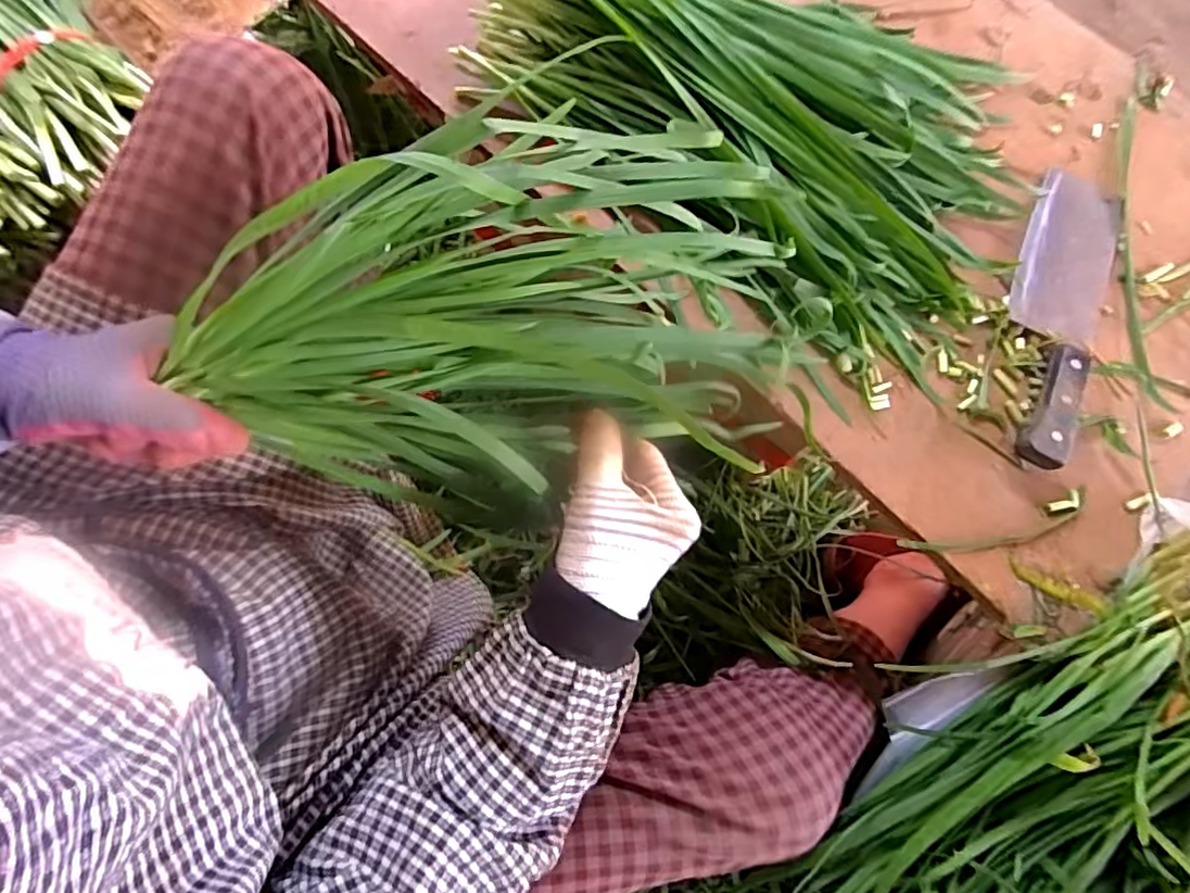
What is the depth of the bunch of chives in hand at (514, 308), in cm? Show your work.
Edge pixels: (179, 327), (790, 359)
True span ≈ 31.1 cm
Span in the image = √((790 − 179)² + (359 − 327)²) = 612 px
Focal length ≈ 630 px
Distance from the camera = focal length × true span / span in the image = 630 × 31.1 / 612 = 32.0 cm
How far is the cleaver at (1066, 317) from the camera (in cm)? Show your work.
Edge pixels: (1083, 179), (1023, 460)
True span ≈ 21.8 cm
Span in the image = √((1083 − 1023)² + (460 − 179)²) = 287 px
Distance from the camera = focal length × true span / span in the image = 630 × 21.8 / 287 = 47.9 cm
